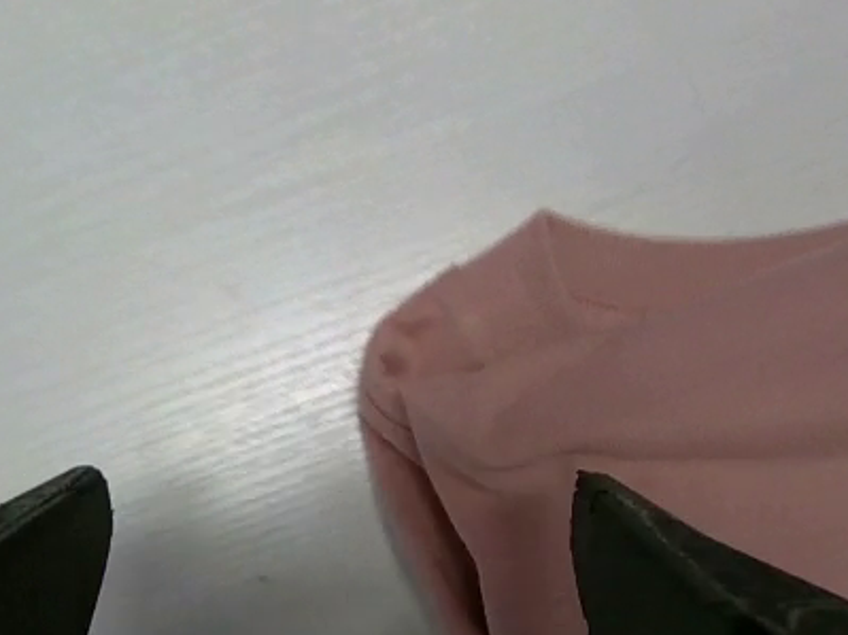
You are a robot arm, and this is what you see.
Does the pink cloth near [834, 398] lie left or right of the jaws? Answer in a sentence.

I'm going with right.

Would the hand remain short of the pink cloth following a 7 centimeters forward move along its axis?

no

